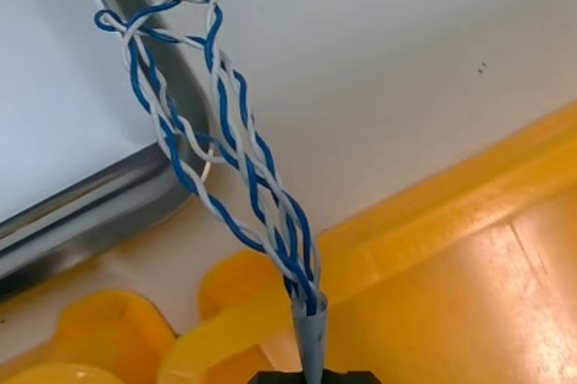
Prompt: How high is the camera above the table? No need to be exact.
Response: The camera is at 25 centimeters.

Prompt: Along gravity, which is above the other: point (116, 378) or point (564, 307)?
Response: It's point (116, 378).

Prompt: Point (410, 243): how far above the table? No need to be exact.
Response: It's 7 centimeters up.

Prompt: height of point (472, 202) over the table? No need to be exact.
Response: Its height is 7 centimeters.

